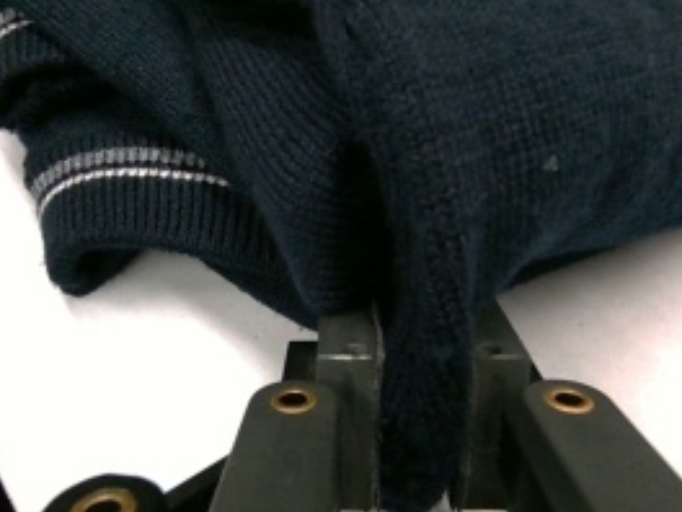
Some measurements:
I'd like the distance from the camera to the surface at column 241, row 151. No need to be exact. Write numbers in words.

nine centimetres

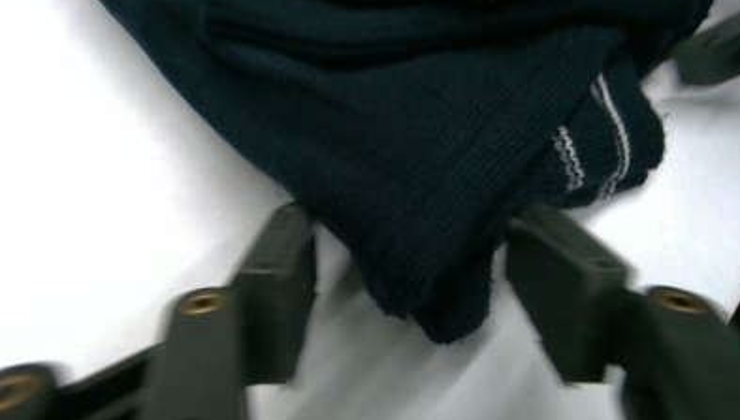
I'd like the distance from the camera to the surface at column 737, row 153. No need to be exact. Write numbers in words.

sixteen centimetres

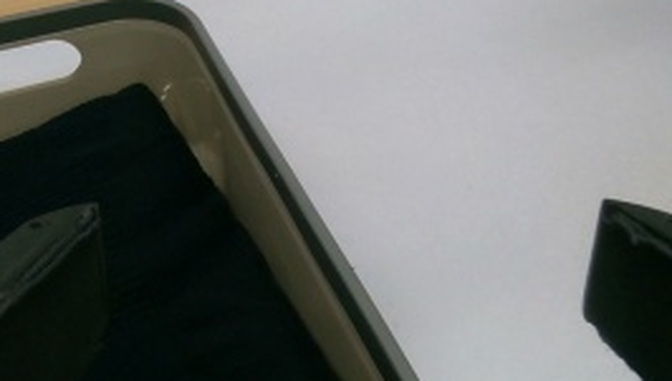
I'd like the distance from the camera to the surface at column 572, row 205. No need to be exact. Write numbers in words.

thirty-one centimetres

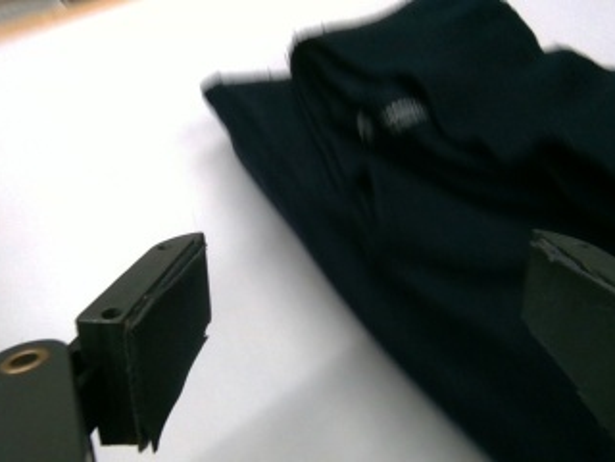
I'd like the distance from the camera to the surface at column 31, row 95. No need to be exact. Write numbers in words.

twenty-nine centimetres

